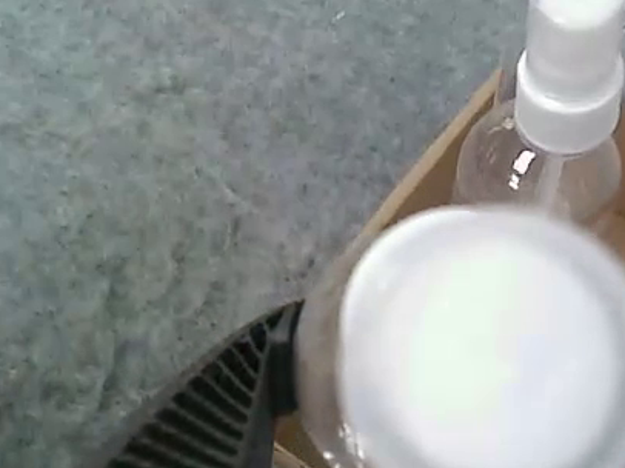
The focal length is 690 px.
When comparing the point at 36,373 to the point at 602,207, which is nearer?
the point at 602,207

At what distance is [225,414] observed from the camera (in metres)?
0.101

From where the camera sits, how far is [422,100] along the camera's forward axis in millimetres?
297

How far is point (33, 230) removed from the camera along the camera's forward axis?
27.1 cm

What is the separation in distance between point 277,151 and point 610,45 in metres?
0.174

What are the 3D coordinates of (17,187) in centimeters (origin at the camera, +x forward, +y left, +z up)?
(28.2, 11.3, 1.9)

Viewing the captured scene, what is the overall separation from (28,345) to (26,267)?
30 millimetres

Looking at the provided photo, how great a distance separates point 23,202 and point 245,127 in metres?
0.088

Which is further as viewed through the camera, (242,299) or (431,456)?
(242,299)

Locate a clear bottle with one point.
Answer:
(482, 359)

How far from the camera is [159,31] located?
32.3 centimetres

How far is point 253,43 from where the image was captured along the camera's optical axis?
0.318 meters

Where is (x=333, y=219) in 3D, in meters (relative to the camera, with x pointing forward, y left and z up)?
(0.268, -0.008, 0.006)

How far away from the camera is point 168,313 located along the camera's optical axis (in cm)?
25.0

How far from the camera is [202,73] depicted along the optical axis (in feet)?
1.014

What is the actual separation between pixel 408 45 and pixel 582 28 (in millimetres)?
200

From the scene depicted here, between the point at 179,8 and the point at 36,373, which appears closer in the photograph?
the point at 36,373

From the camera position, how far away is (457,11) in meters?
0.324
